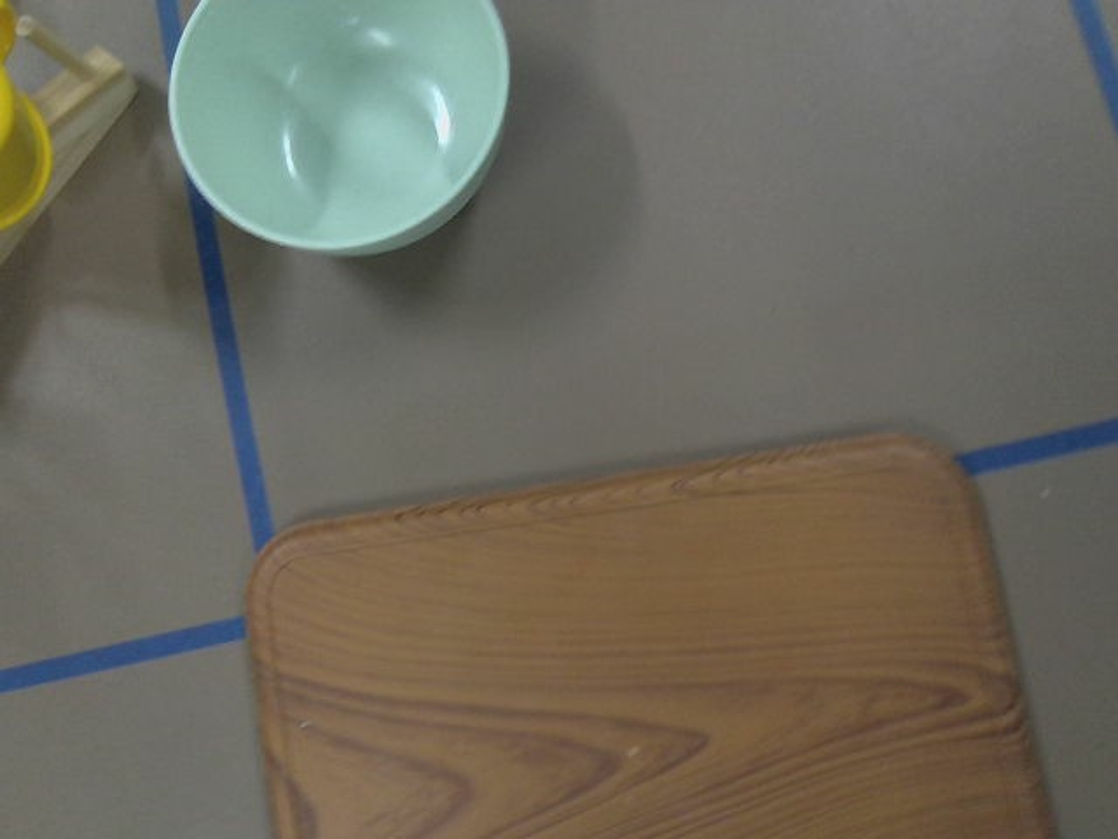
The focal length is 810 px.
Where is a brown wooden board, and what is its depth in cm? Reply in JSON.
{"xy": [755, 645], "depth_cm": 31.9}
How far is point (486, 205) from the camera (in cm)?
36.2
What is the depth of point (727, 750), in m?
0.316
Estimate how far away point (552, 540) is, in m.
0.330
